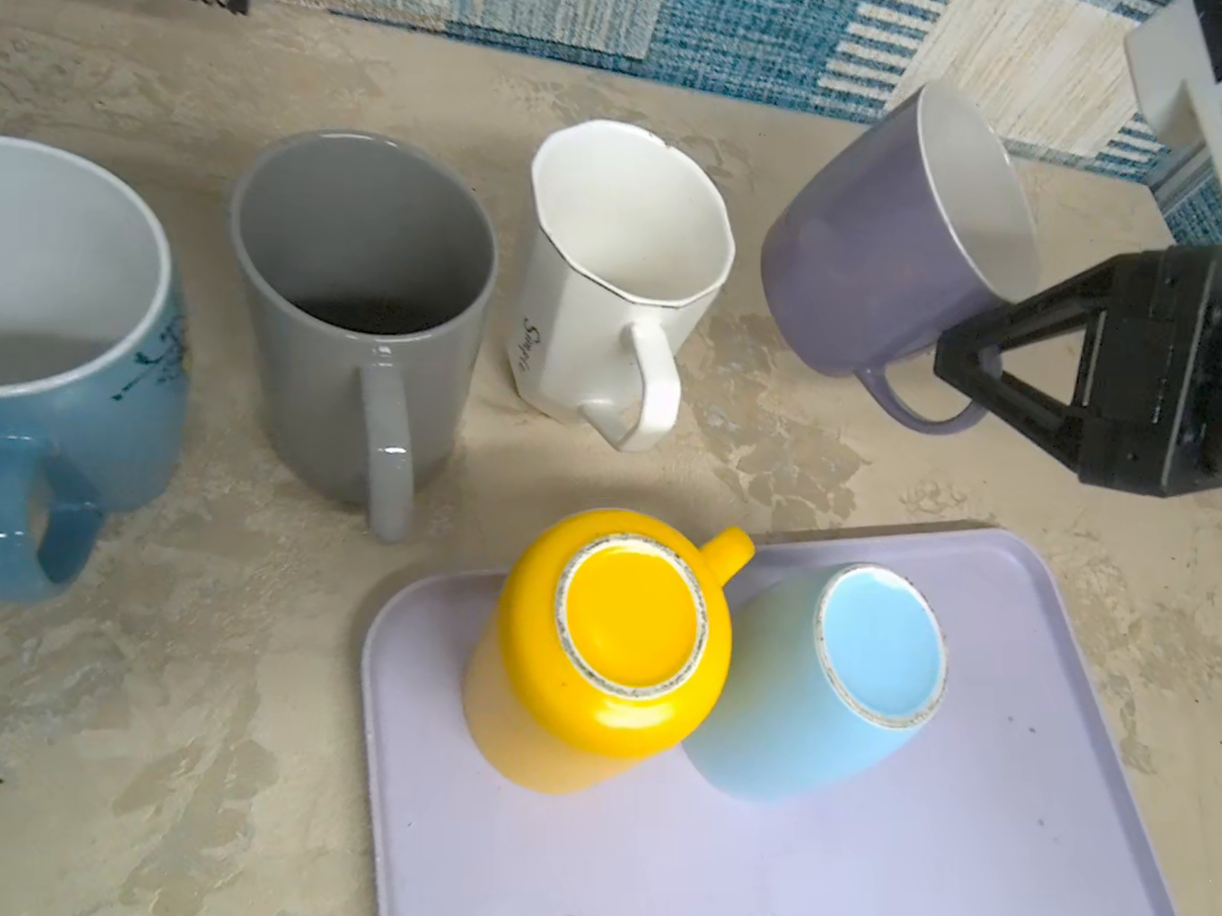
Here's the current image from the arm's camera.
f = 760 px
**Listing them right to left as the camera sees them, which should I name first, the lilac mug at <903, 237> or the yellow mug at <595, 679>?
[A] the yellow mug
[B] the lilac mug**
B

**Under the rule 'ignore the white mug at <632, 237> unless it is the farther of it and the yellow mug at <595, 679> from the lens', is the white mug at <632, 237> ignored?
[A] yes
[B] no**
B

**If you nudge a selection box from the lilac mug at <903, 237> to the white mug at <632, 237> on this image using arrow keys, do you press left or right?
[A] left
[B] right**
A

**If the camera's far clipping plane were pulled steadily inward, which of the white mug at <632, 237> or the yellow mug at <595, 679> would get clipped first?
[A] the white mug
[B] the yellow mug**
A

